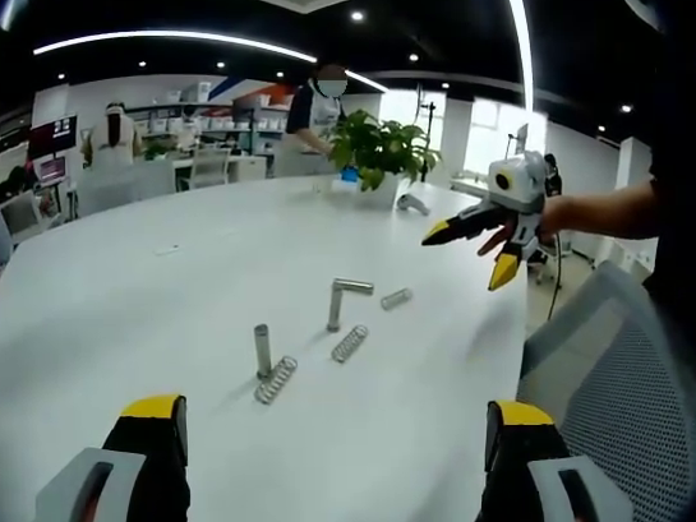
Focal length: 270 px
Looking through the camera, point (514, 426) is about 6.9 centimeters away.
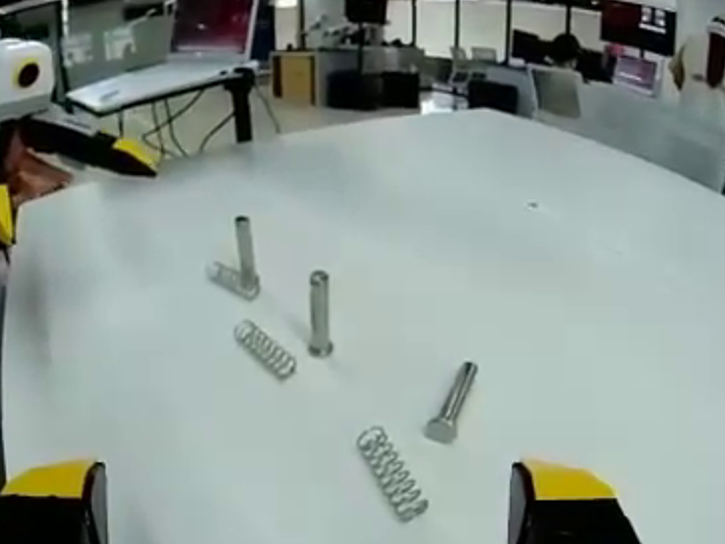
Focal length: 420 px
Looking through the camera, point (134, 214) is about 46.9 centimeters away.
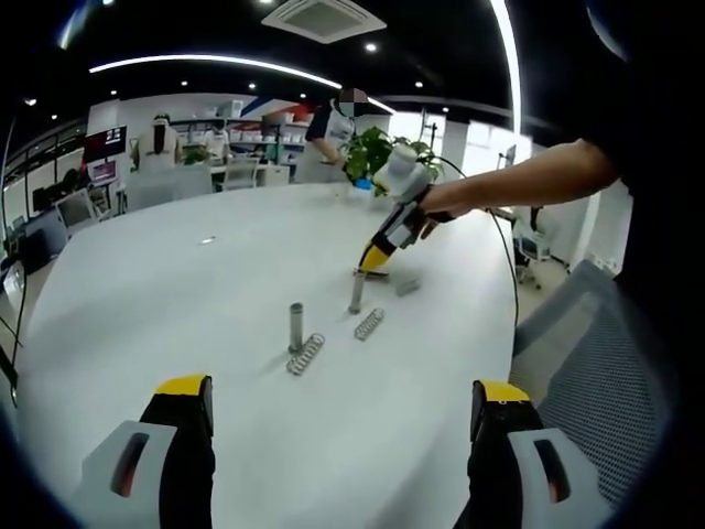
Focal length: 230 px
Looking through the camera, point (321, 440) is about 14.4 centimeters away.
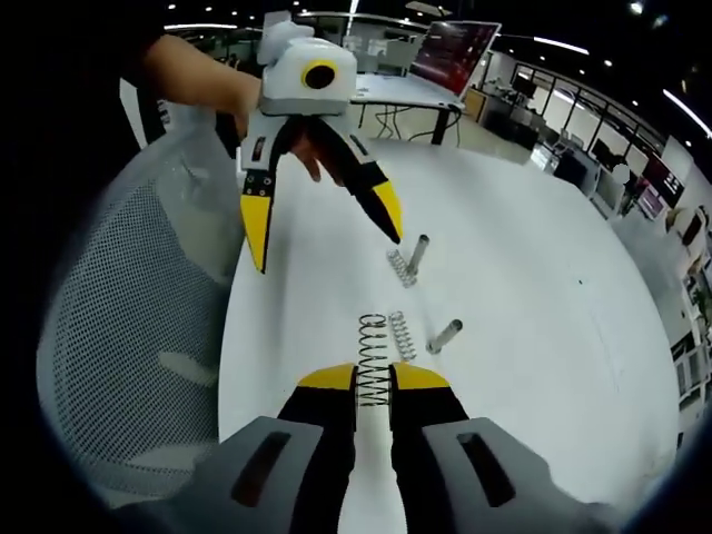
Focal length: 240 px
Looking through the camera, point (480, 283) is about 29.5 centimeters away.
